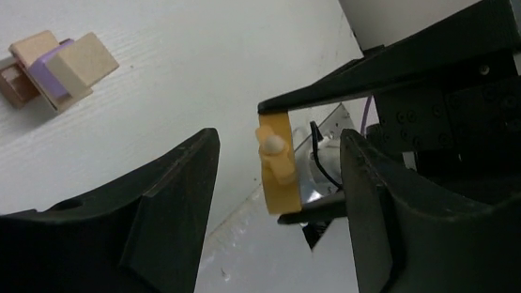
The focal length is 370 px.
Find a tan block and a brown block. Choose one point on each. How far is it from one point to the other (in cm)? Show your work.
Tan block: at (84, 62), depth ≈ 23.7 cm
Brown block: at (10, 80), depth ≈ 26.6 cm
Offset across the image ≈ 7.2 cm
Depth offset = 26.6 - 23.7 = 2.9 cm
Straight-line distance = √(offset across the image² + depth offset²) = √(7.2² + 2.9²) = 7.8 cm
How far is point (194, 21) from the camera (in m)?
0.432
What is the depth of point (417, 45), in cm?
16.1
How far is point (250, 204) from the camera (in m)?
0.437
